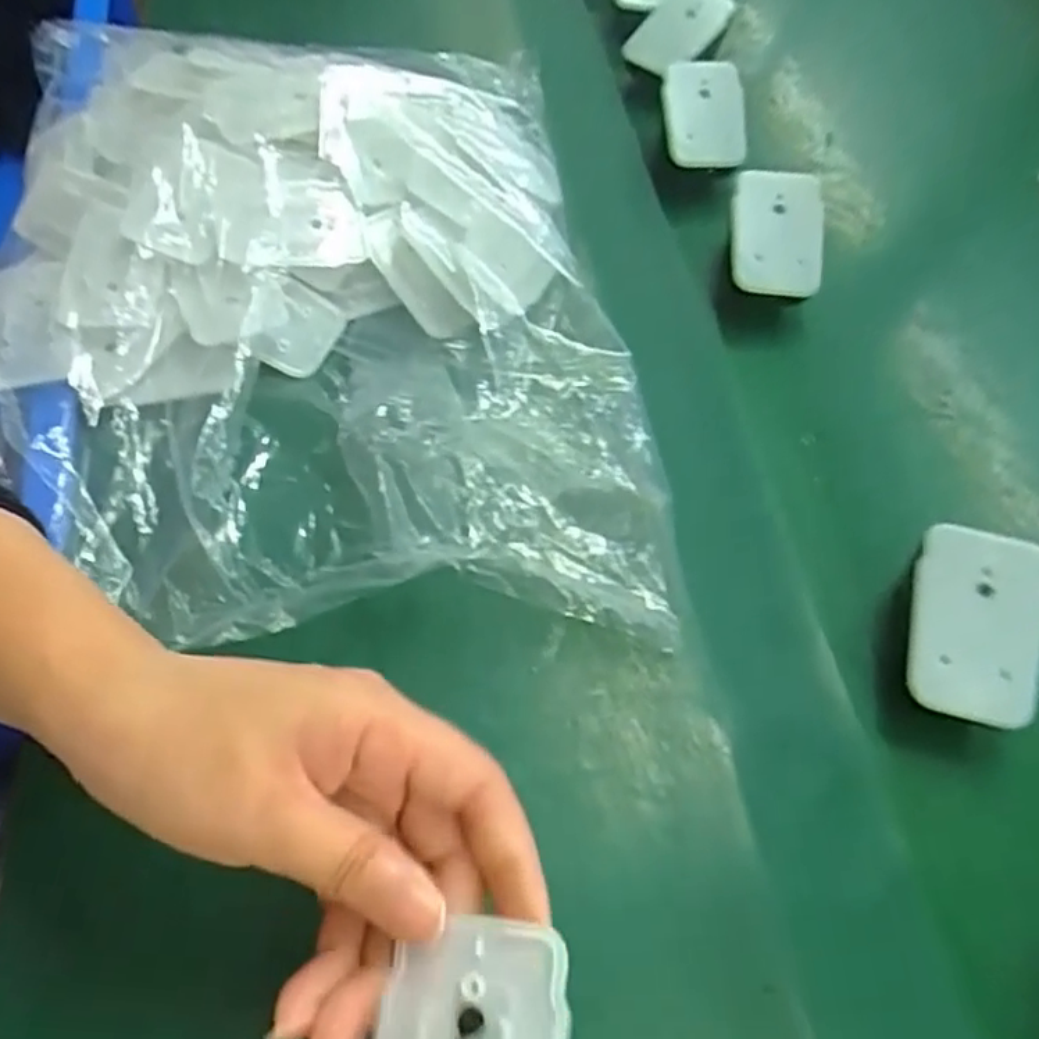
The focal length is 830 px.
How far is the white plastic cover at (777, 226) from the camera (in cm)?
40.7
